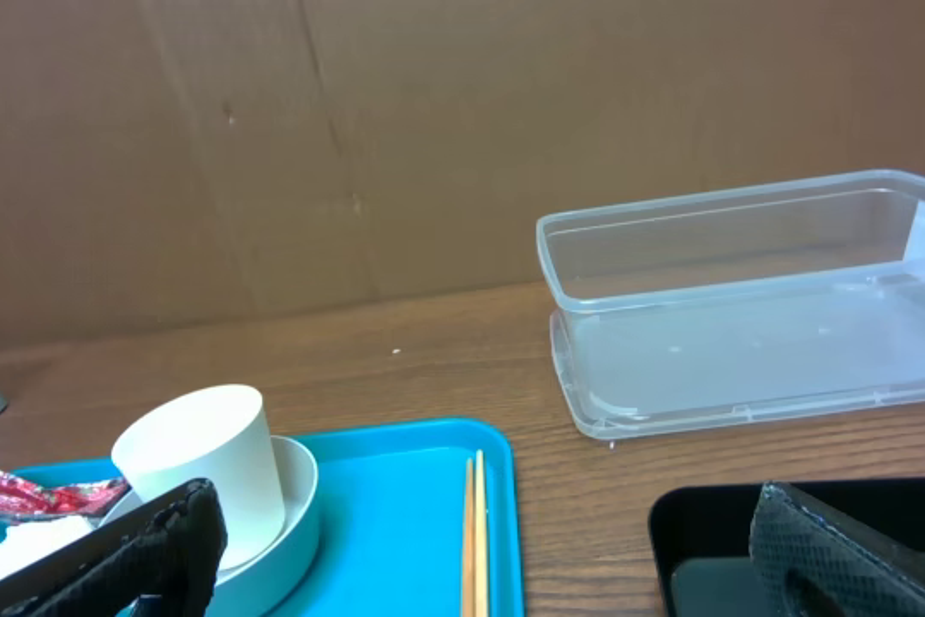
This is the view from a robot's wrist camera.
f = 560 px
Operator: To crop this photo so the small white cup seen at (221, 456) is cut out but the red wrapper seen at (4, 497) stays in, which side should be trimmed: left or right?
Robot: Right.
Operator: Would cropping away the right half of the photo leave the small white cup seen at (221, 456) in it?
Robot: Yes.
